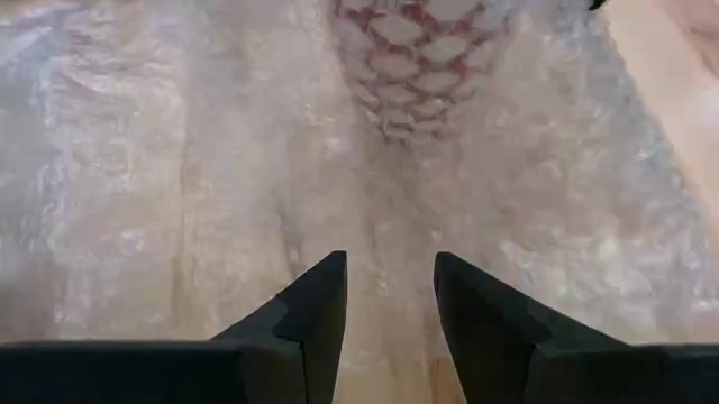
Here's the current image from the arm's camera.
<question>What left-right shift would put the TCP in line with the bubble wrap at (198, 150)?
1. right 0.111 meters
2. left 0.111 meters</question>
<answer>2</answer>
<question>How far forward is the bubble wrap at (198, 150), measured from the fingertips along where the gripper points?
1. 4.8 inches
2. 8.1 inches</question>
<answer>1</answer>
